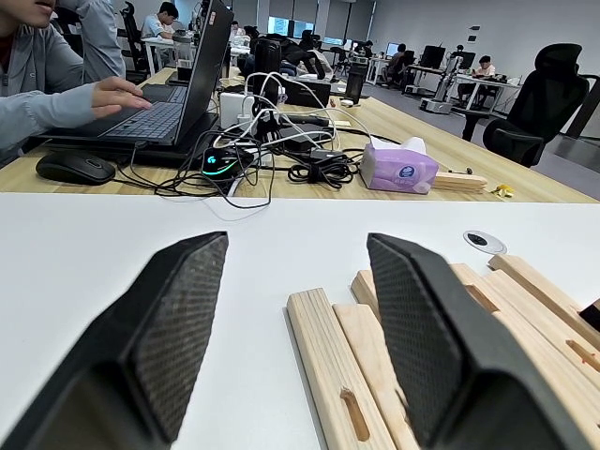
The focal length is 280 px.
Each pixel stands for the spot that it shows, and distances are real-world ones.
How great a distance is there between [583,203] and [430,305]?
31.54 inches

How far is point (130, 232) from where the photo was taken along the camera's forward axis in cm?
34.2

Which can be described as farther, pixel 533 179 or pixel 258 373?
pixel 533 179

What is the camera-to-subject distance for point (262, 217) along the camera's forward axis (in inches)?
16.05

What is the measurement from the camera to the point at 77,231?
0.329 meters

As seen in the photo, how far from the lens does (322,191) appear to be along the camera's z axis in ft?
1.698

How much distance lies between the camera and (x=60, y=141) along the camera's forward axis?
48.2 cm

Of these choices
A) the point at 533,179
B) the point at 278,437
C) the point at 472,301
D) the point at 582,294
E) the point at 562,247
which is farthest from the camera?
the point at 533,179

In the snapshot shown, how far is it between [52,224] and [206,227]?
0.173m

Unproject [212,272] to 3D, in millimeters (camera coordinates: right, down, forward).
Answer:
(-27, 12, 87)

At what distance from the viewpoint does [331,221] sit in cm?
41.9

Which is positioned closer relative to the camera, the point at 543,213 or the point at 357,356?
the point at 357,356

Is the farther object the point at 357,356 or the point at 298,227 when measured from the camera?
the point at 298,227

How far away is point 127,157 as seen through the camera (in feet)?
1.589

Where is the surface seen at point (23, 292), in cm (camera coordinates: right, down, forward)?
(-24.5, 5.3, 25.1)

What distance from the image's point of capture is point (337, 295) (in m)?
0.297

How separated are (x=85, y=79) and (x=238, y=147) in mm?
677

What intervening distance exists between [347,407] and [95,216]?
360 millimetres

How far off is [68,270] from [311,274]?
244 millimetres

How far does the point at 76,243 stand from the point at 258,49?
2.850 feet

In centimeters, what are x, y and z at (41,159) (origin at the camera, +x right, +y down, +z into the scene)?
(-37.1, -10.6, 40.8)

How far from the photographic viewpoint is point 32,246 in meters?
0.300

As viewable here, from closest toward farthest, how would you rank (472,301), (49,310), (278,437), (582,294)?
(472,301) < (278,437) < (49,310) < (582,294)
